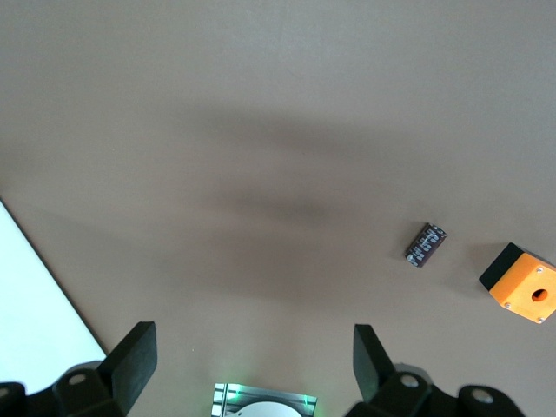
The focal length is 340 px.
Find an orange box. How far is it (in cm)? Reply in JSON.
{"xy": [521, 284], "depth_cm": 45.2}
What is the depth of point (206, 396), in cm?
65.3
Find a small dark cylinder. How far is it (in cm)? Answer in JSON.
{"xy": [426, 243], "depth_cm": 47.6}
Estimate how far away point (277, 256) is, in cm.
52.1
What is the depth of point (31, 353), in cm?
48.7
